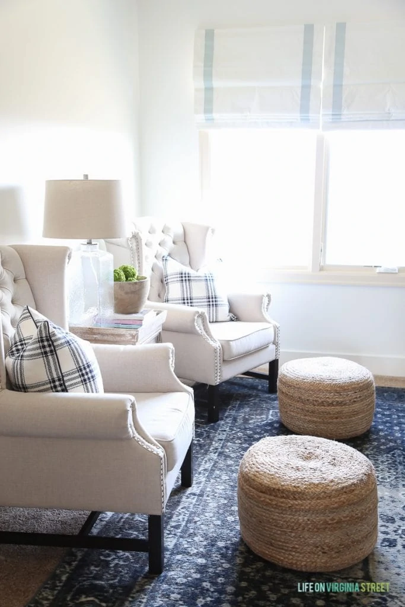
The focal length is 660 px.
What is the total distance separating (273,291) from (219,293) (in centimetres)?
72

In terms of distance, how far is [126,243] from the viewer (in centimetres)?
364

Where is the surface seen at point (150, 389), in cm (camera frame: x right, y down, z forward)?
(-21, 34, 262)

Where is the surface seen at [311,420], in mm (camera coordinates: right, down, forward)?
(535, 574, 3213)

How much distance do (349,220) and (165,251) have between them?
1290 millimetres

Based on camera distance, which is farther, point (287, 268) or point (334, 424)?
point (287, 268)

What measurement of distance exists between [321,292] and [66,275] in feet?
7.27

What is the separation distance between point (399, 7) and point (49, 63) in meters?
2.23

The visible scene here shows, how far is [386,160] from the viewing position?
4.25m

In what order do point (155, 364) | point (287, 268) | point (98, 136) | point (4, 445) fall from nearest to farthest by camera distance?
point (4, 445) → point (155, 364) → point (98, 136) → point (287, 268)

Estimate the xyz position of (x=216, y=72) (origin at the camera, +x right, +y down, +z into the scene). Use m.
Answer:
(0.09, -1.52, 4.29)

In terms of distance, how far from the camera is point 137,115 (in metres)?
4.50

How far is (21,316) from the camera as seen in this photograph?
7.36 feet

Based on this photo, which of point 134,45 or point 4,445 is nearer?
point 4,445

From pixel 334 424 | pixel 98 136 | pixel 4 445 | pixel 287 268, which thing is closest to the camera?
pixel 4 445

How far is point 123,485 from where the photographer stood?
2119 mm

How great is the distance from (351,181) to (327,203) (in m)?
0.21

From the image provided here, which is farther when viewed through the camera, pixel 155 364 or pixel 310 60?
pixel 310 60

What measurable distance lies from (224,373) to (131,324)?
0.70 metres

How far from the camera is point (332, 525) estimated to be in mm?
2129

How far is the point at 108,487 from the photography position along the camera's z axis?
2.13m

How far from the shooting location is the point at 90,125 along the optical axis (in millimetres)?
3693

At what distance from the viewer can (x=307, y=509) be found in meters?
2.13
